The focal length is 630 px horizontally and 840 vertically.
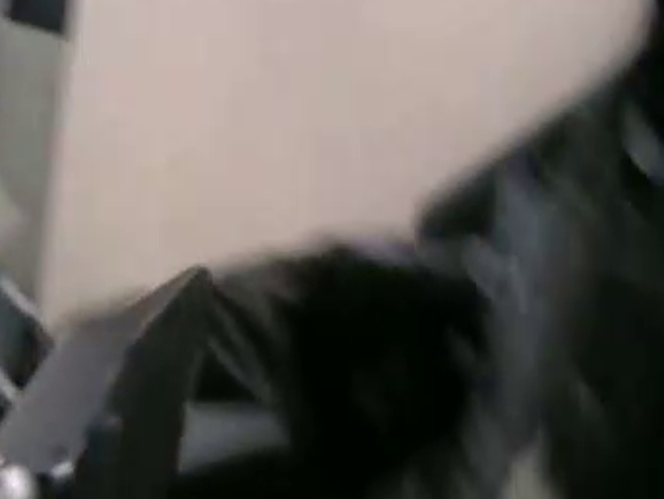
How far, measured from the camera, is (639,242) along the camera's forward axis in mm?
400

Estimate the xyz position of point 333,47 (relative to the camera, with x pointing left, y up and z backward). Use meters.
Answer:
(-0.003, 0.128, -0.540)

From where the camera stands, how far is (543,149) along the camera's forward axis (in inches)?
16.09

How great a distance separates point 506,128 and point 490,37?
0.05 meters

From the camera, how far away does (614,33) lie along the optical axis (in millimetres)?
423

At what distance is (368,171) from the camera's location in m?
0.52

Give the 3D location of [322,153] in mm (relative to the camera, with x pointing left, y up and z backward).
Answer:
(7, 61, -544)

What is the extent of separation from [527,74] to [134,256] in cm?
41.4

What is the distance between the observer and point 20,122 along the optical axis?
97.7 centimetres

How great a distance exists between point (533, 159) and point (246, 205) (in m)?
0.28

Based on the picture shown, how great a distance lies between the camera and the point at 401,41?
1.665 feet

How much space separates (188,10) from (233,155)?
12.2cm

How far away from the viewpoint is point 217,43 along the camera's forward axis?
0.61 m

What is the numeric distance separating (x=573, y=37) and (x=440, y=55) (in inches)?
3.98

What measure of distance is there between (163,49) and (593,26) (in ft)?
1.34

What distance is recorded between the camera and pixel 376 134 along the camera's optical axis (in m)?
0.52

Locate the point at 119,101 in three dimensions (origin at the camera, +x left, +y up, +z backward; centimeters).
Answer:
(22.0, 11.5, -67.5)

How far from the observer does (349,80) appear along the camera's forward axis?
53.2 centimetres
